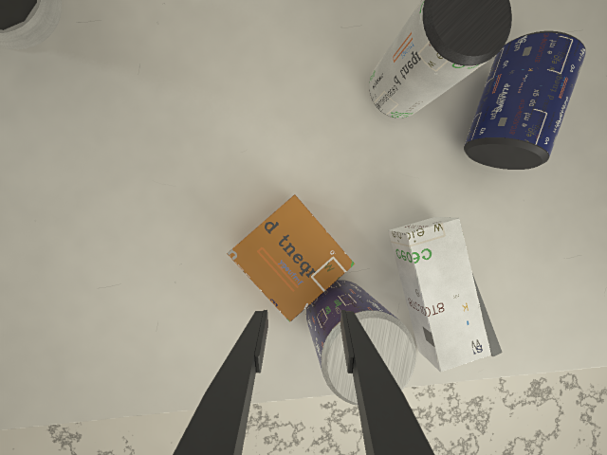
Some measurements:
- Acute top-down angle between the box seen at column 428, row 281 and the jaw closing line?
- 74°
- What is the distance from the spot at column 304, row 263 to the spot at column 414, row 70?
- 186 mm
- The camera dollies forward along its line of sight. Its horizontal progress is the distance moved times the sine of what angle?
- 6°
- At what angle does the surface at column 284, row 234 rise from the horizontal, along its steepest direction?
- 0°
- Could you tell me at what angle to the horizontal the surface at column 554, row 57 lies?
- 16°
